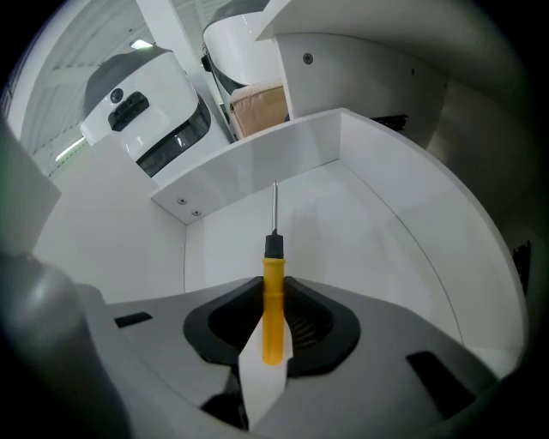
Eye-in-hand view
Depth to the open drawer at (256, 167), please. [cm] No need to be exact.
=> It's roughly 16 centimeters from the lens.
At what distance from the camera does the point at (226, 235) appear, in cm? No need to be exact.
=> It's 17 centimeters away.
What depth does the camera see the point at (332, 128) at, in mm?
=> The camera is 145 millimeters from the point at (332, 128).
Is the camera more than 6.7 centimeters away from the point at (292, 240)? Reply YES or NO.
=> YES.
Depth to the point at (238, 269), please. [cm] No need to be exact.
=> It's about 14 centimeters away.
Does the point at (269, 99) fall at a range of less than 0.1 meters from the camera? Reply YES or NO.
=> NO.
